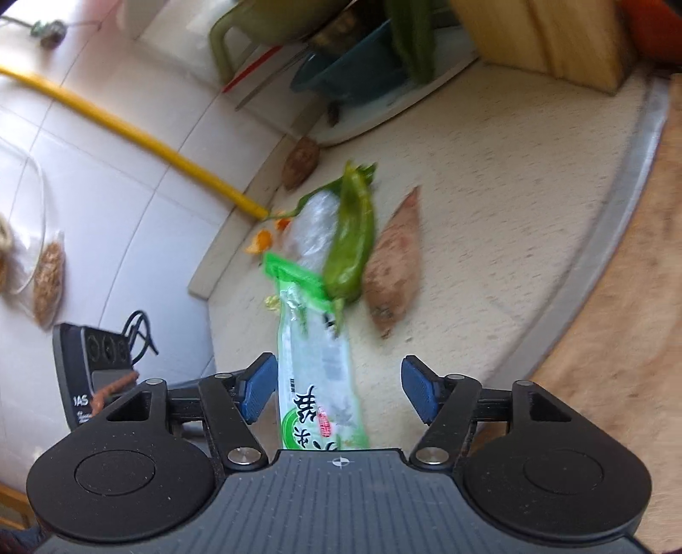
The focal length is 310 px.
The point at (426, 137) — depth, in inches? 10.3 inches.
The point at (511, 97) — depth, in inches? 7.9 inches.
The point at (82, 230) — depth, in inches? 15.2 inches.
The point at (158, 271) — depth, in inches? 19.0 inches.
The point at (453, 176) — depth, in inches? 8.5 inches.
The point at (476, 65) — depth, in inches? 9.7 inches.
